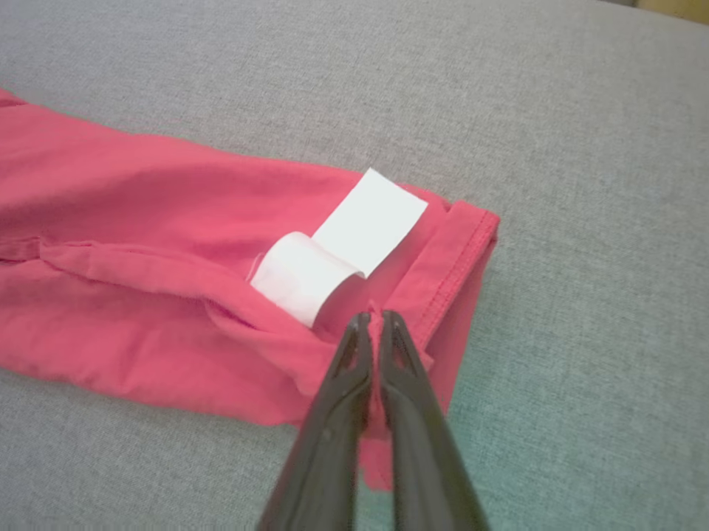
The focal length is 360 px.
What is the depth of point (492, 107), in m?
0.200
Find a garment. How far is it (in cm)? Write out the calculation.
Location: (109, 226)
Opposite edges: (119, 396), (196, 144)
Span in pixels = √((196 - 119)² + (396 - 144)²) = 264 px
True span ≈ 11.9 cm
Distance = focal length × true span / span in pixels = 360 × 11.9 / 264 = 16.2 cm
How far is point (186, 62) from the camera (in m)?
0.233
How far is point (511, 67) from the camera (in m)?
0.213
